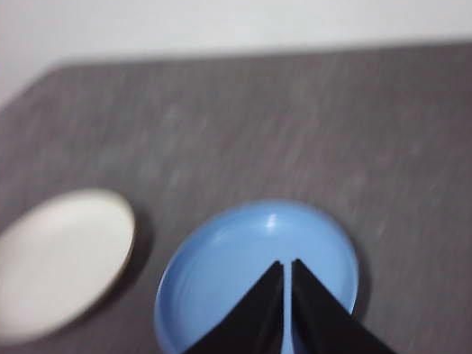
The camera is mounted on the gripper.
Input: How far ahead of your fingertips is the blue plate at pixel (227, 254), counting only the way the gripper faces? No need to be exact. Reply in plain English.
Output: Moving straight along its axis, the tool tip reaches the level of the blue plate at pixel (227, 254) after 28 centimeters.
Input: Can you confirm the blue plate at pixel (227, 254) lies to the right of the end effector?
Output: no
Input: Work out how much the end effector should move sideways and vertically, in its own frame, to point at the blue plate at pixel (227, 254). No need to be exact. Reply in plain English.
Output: The alignment correction needed for the blue plate at pixel (227, 254) in the gripper's own frame is 6 centimeters left and 17 centimeters down.
